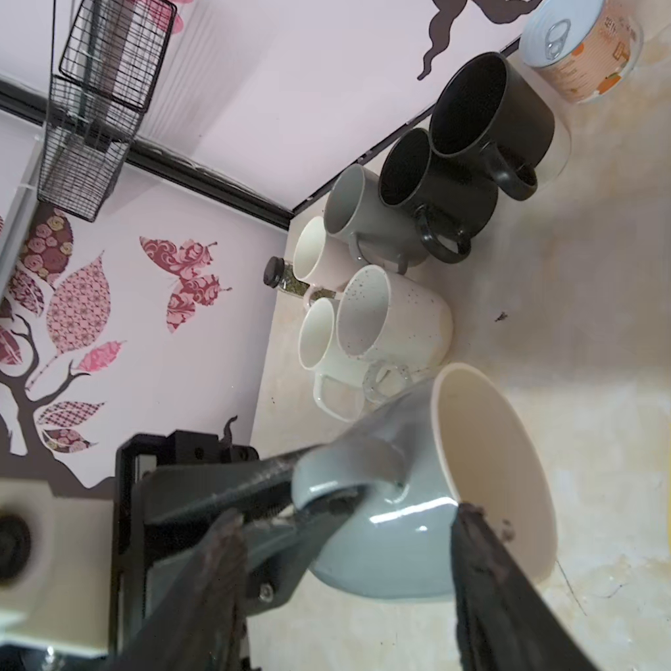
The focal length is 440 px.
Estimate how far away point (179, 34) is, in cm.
61.6
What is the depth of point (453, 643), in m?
0.355
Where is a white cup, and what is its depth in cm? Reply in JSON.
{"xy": [395, 325], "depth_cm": 40.0}
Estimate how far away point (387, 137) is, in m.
0.723
